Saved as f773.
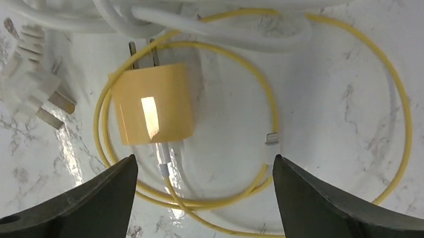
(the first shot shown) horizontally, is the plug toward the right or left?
left
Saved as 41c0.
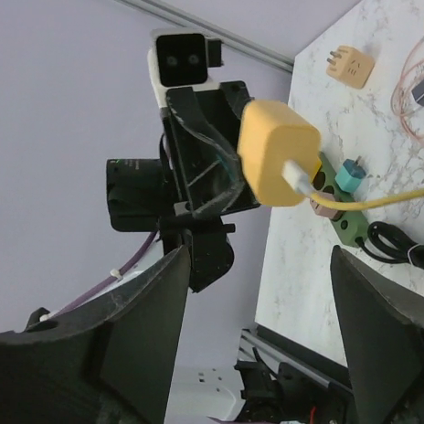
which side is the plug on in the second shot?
right
